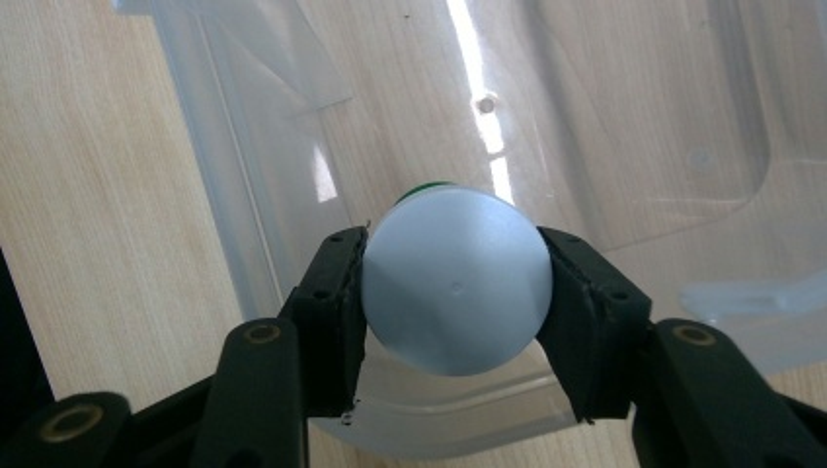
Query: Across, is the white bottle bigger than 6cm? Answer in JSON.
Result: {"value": false}
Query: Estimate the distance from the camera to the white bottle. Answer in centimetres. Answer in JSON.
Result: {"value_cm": 8.6}
